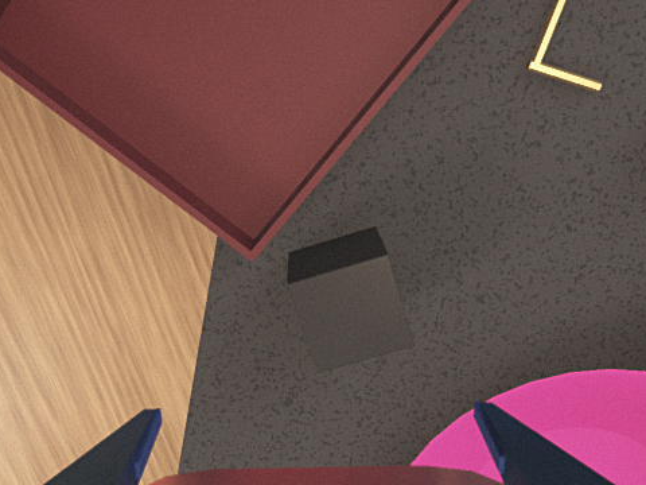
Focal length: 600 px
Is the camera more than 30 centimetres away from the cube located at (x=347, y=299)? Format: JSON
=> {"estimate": false}
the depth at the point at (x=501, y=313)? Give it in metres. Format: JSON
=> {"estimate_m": 0.282}
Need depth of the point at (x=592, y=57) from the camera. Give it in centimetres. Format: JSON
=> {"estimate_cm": 25.0}
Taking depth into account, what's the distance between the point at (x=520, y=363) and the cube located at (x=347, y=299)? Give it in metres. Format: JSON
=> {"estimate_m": 0.107}
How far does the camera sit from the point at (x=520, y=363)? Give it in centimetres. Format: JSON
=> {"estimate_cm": 29.0}
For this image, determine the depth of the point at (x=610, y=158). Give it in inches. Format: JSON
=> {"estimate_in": 10.3}
